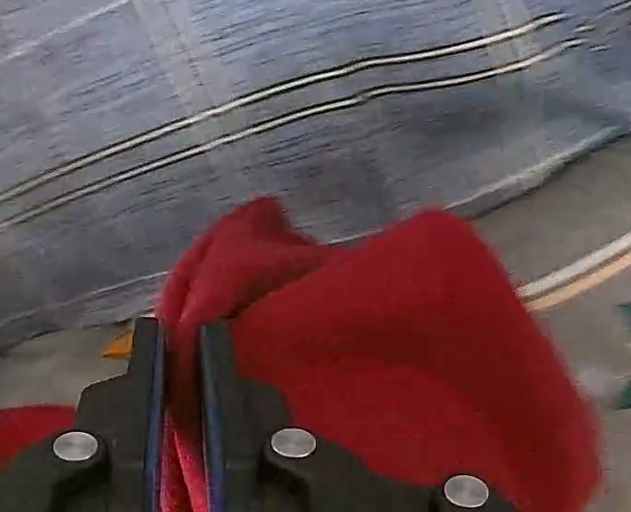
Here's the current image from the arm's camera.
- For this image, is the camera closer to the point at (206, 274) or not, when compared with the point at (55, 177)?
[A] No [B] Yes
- [B] Yes
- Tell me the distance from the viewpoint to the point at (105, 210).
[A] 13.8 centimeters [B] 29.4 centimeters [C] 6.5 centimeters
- [B] 29.4 centimeters
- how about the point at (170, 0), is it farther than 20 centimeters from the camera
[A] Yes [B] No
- [A] Yes
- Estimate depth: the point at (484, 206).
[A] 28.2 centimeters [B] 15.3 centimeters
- [A] 28.2 centimeters
